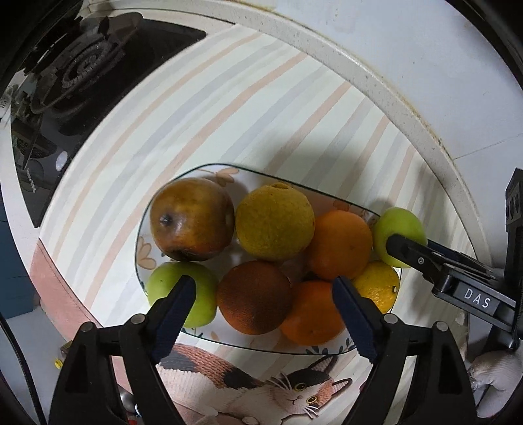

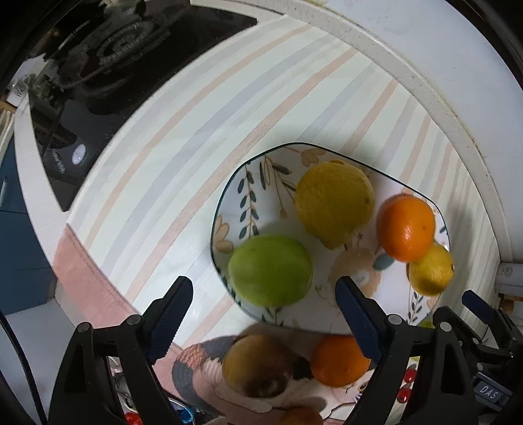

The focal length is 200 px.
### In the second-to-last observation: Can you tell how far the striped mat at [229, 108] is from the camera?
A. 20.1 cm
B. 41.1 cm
A

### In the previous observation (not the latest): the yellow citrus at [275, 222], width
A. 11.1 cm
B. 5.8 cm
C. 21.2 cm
B

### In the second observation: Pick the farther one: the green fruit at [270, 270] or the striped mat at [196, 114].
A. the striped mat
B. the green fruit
A

